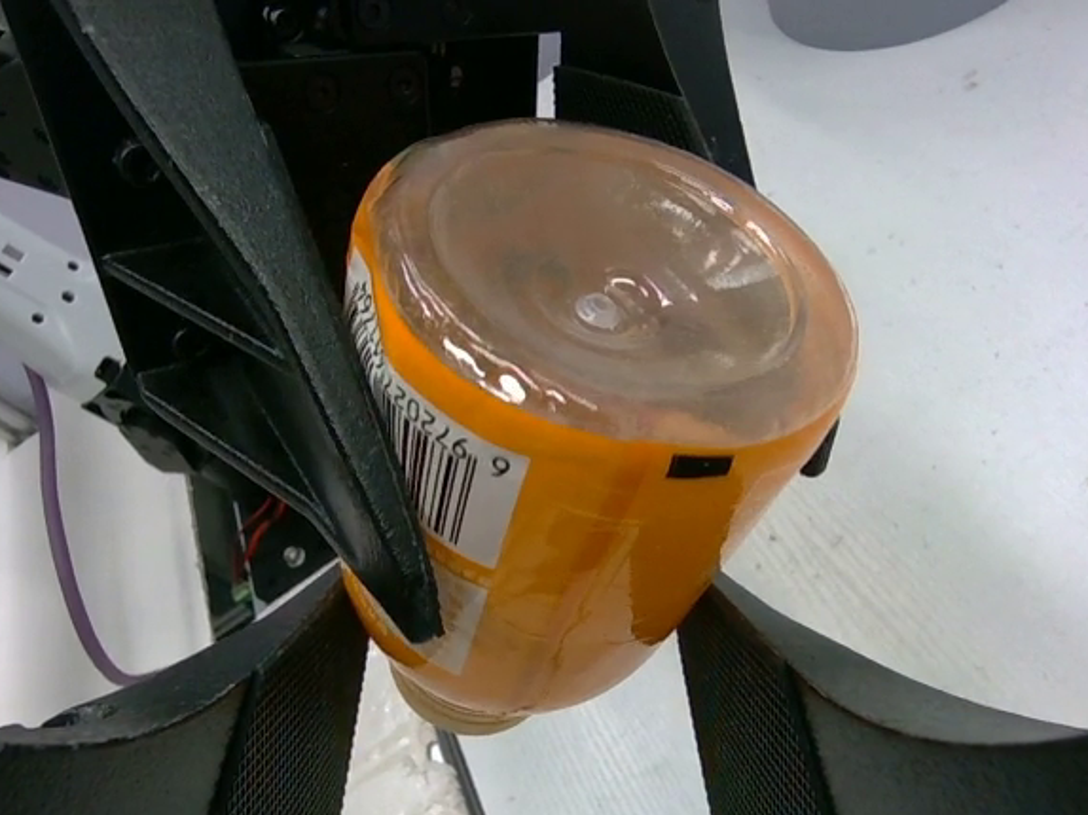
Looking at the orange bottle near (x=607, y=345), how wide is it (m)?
Approximately 0.049 m.
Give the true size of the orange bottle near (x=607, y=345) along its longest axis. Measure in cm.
Approximately 8.0 cm.
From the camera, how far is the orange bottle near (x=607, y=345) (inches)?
Approximately 3.2 in.
